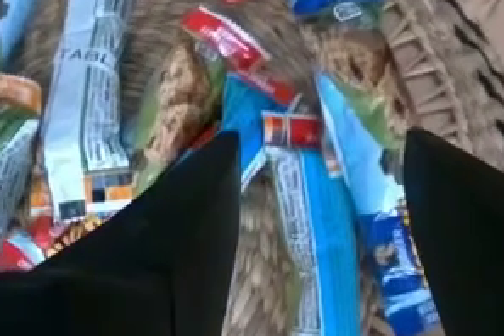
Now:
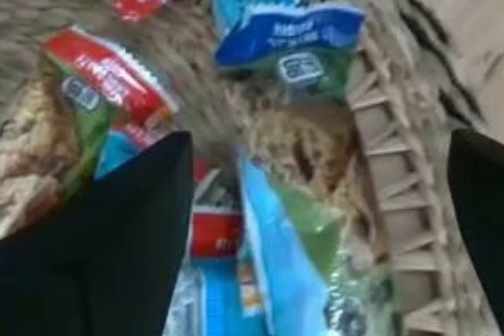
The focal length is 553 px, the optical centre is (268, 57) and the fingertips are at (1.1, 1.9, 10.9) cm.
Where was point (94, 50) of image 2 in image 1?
[211, 22]
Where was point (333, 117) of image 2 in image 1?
[372, 40]
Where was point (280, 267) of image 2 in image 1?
[349, 139]
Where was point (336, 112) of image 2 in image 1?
[374, 37]
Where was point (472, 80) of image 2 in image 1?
[478, 17]
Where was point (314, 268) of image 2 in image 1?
[371, 136]
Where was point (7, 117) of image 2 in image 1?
[164, 69]
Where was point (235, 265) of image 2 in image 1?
[320, 150]
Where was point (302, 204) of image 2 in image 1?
[358, 97]
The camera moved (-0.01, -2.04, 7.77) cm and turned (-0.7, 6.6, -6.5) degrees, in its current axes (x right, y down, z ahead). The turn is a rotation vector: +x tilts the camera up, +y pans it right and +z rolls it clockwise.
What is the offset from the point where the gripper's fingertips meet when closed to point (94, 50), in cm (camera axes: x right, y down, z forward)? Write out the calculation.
Match in image 1: (211, 22)
Lens distortion: small
Without the rotation = (211, 22) rotated by (0.7, -6.6, 6.5) degrees = (150, 5)
Shift in x = 150 - 94 = 56 px
Pixels from centre = 150 - 268 = -118 px
Depth = (focal length * move right - pixels from centre * move ahead) / shift = (553 * (-0.01) - (-118) * 7.77) / 56 = (-5.53 - (-916.86)) / 56 = 911.33 / 56 = 16.3 cm
Right of the camera = (x - centre x) * depth / focal length = (94 - 268) * 16.3 / 553 = -5.1 cm
Down from the camera = (y - centre y) * depth / focal length = (50 - 57) * 16.3 / 553 = -0.2 cm
Offset = (right, down, depth) - fingertips = (-5.1, -0.2, 16.3) - (1.1, 1.9, 10.9) = (-6.2, -2.1, 5.4) cm
Between the fingers? no
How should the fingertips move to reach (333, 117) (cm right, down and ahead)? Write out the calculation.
Match in image 1: (372, 40)
Lens distortion: small
Without the rotation = (372, 40) rotated by (0.7, -6.6, 6.5) degrees = (309, 42)
Shift in y = 42 - 117 = -75 px
Pixels from centre = 42 - 57 = -15 px
Depth = (focal length * move down - pixels from centre * move ahead) / shift = (553 * (-2.04) - (-15) * 7.77) / (-75) = (-1128.12 - (-116.55)) / (-75) = -1011.57 / (-75) = 13.5 cm
Right of the camera = (x - centre x) * depth / focal length = (333 - 268) * 13.5 / 553 = 1.6 cm
Down from the camera = (y - centre y) * depth / focal length = (117 - 57) * 13.5 / 553 = 1.5 cm
Offset = (right, down, depth) - fingertips = (1.6, 1.5, 13.5) - (1.1, 1.9, 10.9) = (0.5, -0.4, 2.6) cm
Between the fingers? no
